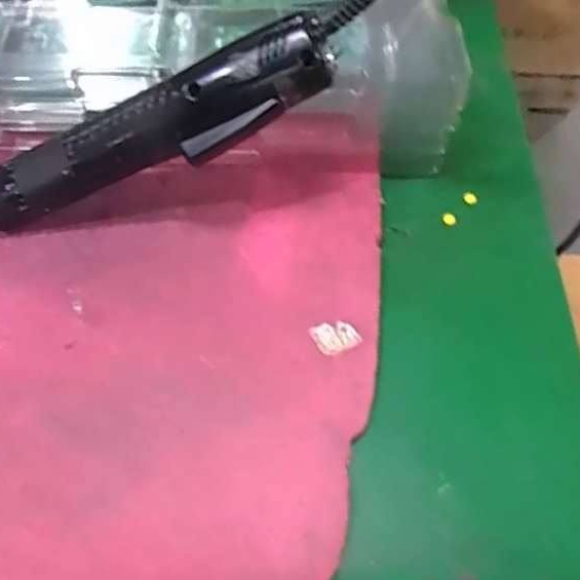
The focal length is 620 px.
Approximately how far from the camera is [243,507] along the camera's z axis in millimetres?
272

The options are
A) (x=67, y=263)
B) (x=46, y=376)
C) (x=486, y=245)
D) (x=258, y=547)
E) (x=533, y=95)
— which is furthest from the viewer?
(x=533, y=95)

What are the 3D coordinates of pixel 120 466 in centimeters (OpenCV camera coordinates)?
(-7.6, 7.8, 27.8)

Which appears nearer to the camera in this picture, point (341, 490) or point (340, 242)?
point (341, 490)

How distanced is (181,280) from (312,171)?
0.101 meters

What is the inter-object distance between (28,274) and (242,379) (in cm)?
12.9

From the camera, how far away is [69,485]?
27.3 centimetres

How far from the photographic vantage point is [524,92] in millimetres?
1462

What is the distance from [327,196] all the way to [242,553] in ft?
0.612

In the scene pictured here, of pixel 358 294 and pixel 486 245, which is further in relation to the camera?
pixel 486 245

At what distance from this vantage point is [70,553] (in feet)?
0.851

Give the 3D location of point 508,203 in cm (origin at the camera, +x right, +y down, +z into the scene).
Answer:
(12.5, -5.1, 36.7)

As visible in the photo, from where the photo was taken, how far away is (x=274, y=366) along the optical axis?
30.1cm

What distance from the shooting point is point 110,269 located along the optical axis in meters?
0.317

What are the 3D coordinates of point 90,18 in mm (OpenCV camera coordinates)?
(-123, -167, 363)

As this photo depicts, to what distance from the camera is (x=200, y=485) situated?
0.908 feet

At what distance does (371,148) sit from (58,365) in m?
0.213

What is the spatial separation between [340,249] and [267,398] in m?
0.090

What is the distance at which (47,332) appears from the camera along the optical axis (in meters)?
0.302

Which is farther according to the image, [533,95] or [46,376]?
[533,95]

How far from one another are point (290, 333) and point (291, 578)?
0.107m

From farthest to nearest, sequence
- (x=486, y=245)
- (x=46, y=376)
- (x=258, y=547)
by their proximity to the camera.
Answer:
(x=486, y=245)
(x=46, y=376)
(x=258, y=547)

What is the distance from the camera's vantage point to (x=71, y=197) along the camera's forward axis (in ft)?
1.049
